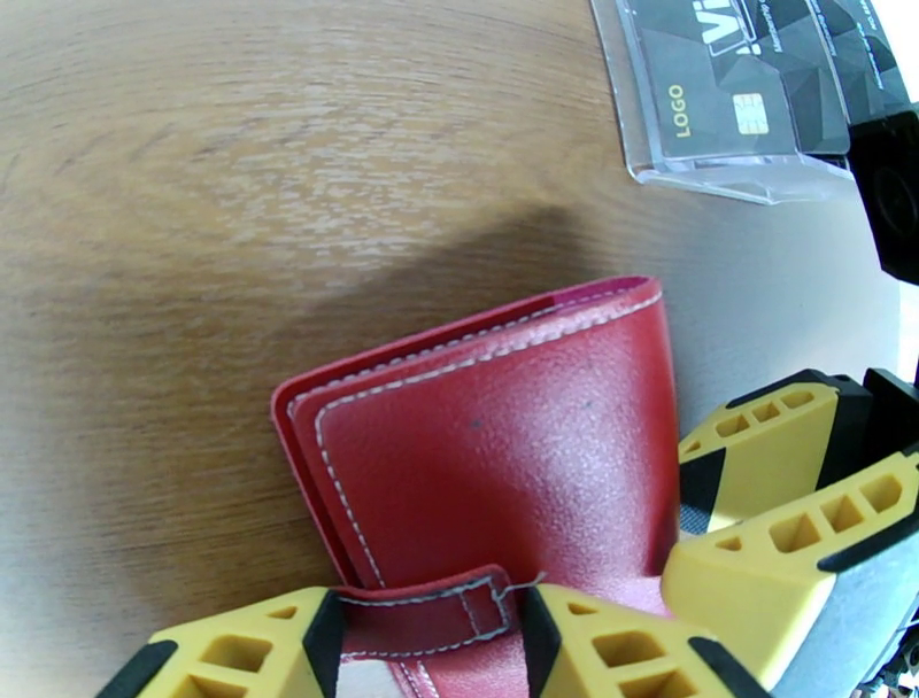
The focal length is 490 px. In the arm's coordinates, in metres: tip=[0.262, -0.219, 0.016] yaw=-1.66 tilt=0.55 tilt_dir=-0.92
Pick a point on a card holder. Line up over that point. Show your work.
Card holder: at (494, 459)
Going straight down, the gripper lands at: (452, 598)
Error right in the picture ≈ 0.002 m
Error up in the picture ≈ 0.033 m
Picture right, in the arm's axes = (cos(yaw), sin(yaw)) = (cos(-1.66), sin(-1.66)) = (-0.089, -0.996)
Picture up, in the arm's axes = (-sin(yaw), cos(yaw)) = (0.996, -0.089)
Move = error right × picture right + error up × picture up = 0.002 × (-0.089, -0.996) + 0.033 × (0.996, -0.089) = (0.033, -0.005) m
Target = tip + move = (0.262, -0.219) + (0.033, -0.005) = (0.295, -0.224) m
Length of the move = √(0.033² + (-0.005)²) = 0.033 m
Lined up before moving (within 0.02 m)? 0.033 ≥ 0.02, so no
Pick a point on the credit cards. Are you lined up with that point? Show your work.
Credit cards: at (724, 103)
Going straight down, the gripper lands at: (452, 598)
Error right in the picture ≈ 0.067 m
Error up in the picture ≈ 0.111 m
Picture right, in the arm's axes = (cos(yaw), sin(yaw)) = (cos(-1.66), sin(-1.66)) = (-0.089, -0.996)
Picture up, in the arm's axes = (-sin(yaw), cos(yaw)) = (0.996, -0.089)
Move = error right × picture right + error up × picture up = 0.067 × (-0.089, -0.996) + 0.111 × (0.996, -0.089) = (0.105, -0.077) m
Target = tip + move = (0.262, -0.219) + (0.105, -0.077) = (0.367, -0.296) m
Length of the move = √(0.105² + (-0.077)²) = 0.130 m
Lined up (within 0.02 m)? 0.130 ≥ 0.02, so no
